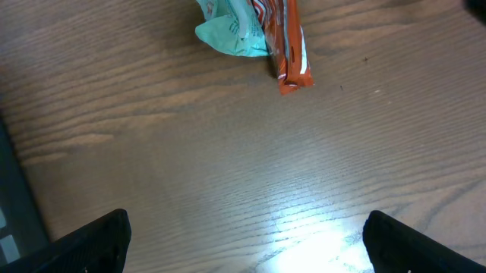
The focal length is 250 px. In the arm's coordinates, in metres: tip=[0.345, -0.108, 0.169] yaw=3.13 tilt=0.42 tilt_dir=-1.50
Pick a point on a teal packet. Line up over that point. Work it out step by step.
Teal packet: pixel (230, 31)
Where the gripper would land: (249, 161)
Error right in the picture ≈ -0.017 m
Error up in the picture ≈ 0.125 m
Picture right, in the arm's axes = (cos(yaw), sin(yaw)) = (cos(3.13), sin(3.13)) = (-1.000, 0.012)
Picture up, in the arm's axes = (-sin(yaw), cos(yaw)) = (-0.012, -1.000)
Move = error right * picture right + error up * picture up = -0.017 * (-1.000, 0.012) + 0.125 * (-0.012, -1.000) = (0.016, -0.125) m
Goal = tip + move = (0.345, -0.108) + (0.016, -0.125) = (0.361, -0.233) m
Length of the move = sqrt(0.016^2 + (-0.125)^2) = 0.126 m
Lined up already (within 0.02 m)? 0.126 >= 0.02, so no
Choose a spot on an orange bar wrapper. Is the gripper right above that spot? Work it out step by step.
Orange bar wrapper: pixel (277, 12)
Where the gripper would land: (249, 161)
Error right in the picture ≈ 0.026 m
Error up in the picture ≈ 0.147 m
Picture right, in the arm's axes = (cos(yaw), sin(yaw)) = (cos(3.13), sin(3.13)) = (-1.000, 0.012)
Picture up, in the arm's axes = (-sin(yaw), cos(yaw)) = (-0.012, -1.000)
Move = error right * picture right + error up * picture up = 0.026 * (-1.000, 0.012) + 0.147 * (-0.012, -1.000) = (-0.028, -0.147) m
Goal = tip + move = (0.345, -0.108) + (-0.028, -0.147) = (0.317, -0.255) m
Length of the move = sqrt((-0.028)^2 + (-0.147)^2) = 0.150 m
Lined up (within 0.02 m)? 0.150 >= 0.02, so no
